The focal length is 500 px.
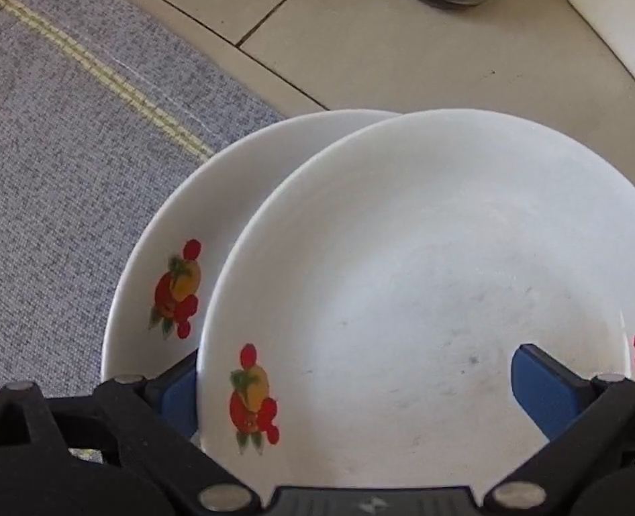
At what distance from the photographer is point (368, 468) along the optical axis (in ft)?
0.47

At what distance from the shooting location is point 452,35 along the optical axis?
0.23 meters

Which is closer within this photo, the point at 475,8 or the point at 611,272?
the point at 611,272

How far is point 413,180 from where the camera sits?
15.7 centimetres

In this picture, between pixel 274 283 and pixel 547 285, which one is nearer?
pixel 274 283

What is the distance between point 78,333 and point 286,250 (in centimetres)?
8.0

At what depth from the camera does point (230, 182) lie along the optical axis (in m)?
0.15

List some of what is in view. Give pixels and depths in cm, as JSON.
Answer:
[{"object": "tiled bench", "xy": [432, 64], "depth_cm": 22.6}, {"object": "grey woven mat", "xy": [9, 158], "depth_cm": 16.1}, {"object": "white plate", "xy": [446, 292], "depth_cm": 16.2}]

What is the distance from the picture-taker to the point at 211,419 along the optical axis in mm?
122

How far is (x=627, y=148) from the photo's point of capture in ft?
0.85

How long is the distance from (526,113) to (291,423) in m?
0.19

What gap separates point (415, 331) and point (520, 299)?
1.62 inches

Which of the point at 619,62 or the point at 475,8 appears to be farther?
the point at 619,62

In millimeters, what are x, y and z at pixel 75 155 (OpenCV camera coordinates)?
(-91, -37, 169)

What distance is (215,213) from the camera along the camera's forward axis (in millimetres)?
146

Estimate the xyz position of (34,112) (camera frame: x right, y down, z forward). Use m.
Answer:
(-0.111, -0.054, 0.166)

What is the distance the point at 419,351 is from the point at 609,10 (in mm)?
259

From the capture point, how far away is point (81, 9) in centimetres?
18.0
